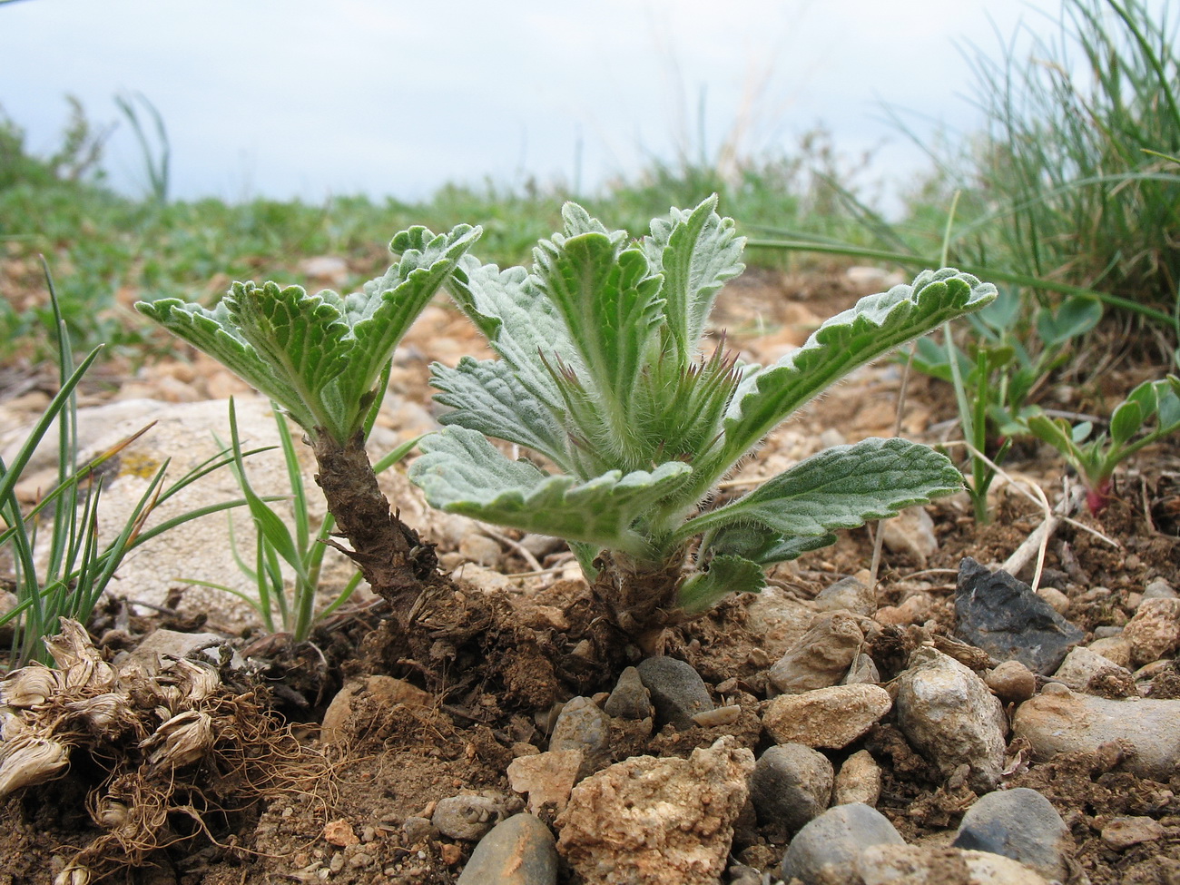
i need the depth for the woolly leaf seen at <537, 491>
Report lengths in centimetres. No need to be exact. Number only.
20

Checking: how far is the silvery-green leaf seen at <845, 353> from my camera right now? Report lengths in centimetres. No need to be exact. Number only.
22

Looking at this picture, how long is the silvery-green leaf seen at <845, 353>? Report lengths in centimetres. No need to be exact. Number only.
6

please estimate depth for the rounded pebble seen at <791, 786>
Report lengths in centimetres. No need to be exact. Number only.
22

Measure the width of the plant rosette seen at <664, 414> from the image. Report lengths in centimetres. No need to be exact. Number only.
10

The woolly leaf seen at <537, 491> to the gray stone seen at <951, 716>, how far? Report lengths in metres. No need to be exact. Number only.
0.09

